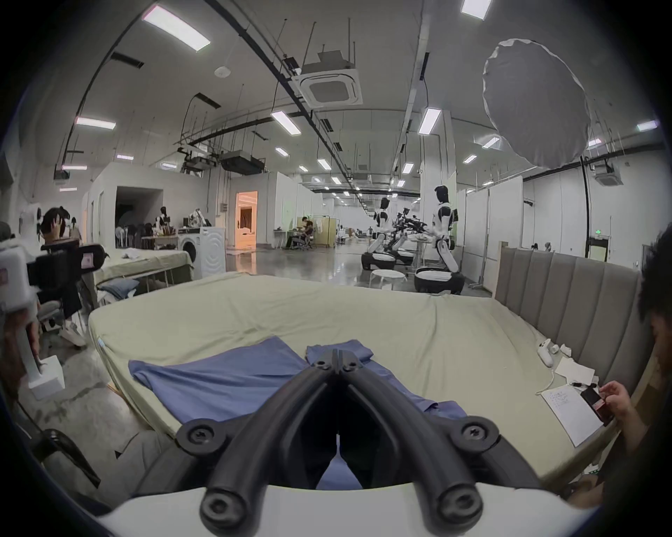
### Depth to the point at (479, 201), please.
9.8 ft

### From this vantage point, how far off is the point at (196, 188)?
20.8 ft

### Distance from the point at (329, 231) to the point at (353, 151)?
13.1 ft

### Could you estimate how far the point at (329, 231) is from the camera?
26.7 ft

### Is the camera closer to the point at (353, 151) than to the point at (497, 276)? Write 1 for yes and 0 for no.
0

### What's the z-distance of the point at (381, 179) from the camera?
27.3 ft

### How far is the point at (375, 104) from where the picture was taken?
16.6 ft

